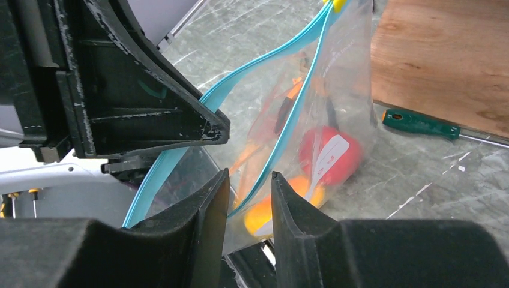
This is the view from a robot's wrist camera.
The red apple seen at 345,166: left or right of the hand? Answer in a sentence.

In this image, the red apple seen at 345,166 sits on the gripper's right.

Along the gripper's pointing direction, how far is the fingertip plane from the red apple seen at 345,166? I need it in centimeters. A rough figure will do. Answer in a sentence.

Projected onto the approach axis, the distance from the fingertips to the red apple seen at 345,166 comes to 11 centimeters.

